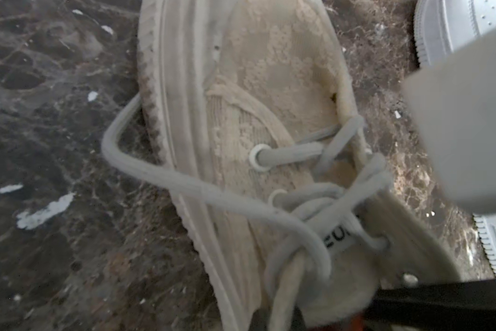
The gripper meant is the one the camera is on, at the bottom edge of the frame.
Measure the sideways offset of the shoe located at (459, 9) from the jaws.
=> 16.2 cm right.
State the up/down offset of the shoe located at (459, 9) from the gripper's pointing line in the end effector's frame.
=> Looks like 6.2 cm up.
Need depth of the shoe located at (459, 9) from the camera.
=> Close to 26.7 cm.
